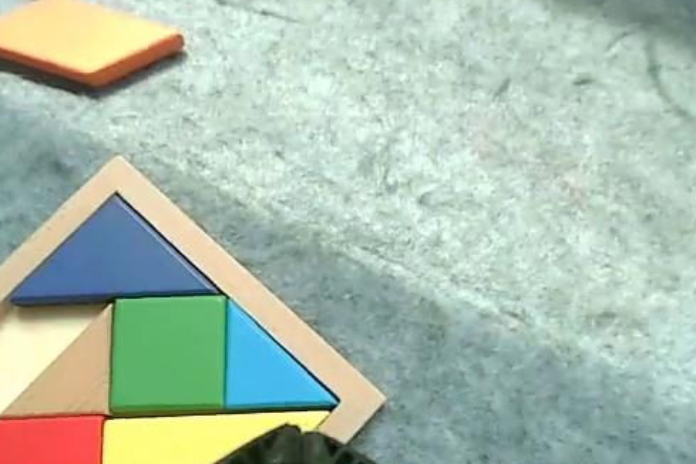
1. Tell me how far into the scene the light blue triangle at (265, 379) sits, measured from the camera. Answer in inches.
7.7 inches
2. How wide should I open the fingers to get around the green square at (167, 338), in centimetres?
3.5 centimetres
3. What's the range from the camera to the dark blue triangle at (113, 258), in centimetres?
20.5 centimetres
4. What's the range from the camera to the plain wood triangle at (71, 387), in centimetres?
19.8 centimetres
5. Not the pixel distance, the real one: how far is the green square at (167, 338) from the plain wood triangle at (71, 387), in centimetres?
3.3 centimetres
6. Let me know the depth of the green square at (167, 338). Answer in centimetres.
19.8 centimetres
